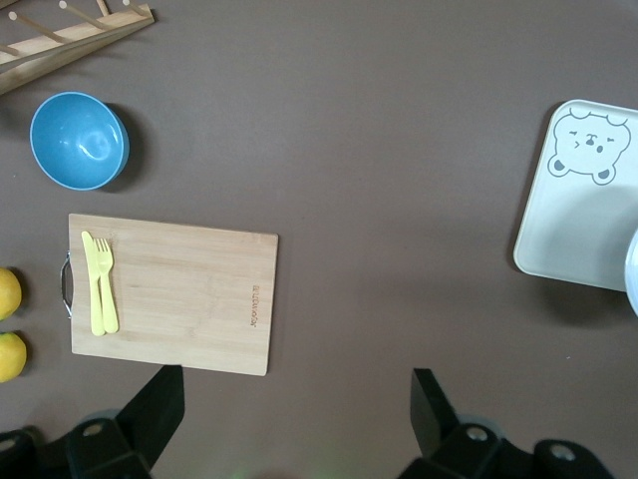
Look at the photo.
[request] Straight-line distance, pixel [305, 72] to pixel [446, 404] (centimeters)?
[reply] Straight line: 54.2 cm.
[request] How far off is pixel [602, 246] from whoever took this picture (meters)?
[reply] Estimated at 0.598 m.
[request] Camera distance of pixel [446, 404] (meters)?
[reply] Its depth is about 0.122 m.
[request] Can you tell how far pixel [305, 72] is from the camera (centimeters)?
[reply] About 56.7 cm.
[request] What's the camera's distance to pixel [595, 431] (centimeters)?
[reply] Close to 65.7 cm.
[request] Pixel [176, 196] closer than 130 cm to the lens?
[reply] yes
